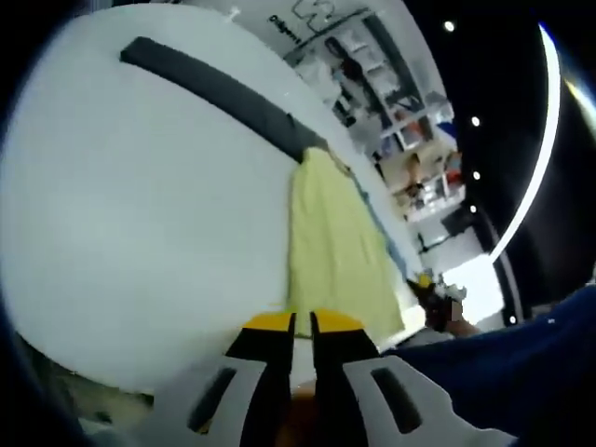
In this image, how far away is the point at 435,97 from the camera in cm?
207.9

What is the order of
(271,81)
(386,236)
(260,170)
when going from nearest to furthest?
(260,170) → (271,81) → (386,236)

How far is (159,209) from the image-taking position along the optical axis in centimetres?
10.5

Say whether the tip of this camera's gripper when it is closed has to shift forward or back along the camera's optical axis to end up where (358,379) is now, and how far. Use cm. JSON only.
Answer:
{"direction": "back", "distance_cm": 7.8}

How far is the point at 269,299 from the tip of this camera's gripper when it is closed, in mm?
36

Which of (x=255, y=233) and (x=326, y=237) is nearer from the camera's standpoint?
(x=255, y=233)

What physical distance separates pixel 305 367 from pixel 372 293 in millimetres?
211

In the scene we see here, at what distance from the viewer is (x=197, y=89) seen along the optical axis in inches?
6.90

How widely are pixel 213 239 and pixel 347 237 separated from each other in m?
0.236

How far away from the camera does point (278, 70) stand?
559mm

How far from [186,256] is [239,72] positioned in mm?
372

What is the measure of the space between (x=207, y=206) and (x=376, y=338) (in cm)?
30.1

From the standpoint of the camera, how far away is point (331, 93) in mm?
1544

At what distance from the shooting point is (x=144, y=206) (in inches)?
3.77

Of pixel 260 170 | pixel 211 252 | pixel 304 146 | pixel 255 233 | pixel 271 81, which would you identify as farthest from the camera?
pixel 271 81

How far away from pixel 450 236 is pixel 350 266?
210.5cm

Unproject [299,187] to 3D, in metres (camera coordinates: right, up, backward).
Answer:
(-0.005, 0.048, -0.258)

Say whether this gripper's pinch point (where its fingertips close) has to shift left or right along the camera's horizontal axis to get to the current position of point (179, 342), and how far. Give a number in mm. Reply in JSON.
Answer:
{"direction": "left", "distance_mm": 66}

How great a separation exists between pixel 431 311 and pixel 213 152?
577 millimetres

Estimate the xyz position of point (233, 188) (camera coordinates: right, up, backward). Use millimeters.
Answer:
(-63, 32, -170)

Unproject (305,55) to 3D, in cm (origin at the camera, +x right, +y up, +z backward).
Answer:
(3.4, 187.9, -161.5)

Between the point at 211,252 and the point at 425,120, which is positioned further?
the point at 425,120

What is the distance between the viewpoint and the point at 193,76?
175 millimetres

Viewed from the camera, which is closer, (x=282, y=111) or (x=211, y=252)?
(x=211, y=252)

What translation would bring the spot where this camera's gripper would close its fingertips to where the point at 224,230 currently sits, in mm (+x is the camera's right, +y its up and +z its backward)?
(-57, 46, -19)

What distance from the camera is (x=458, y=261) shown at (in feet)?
12.704

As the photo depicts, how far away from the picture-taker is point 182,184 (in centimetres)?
12.7
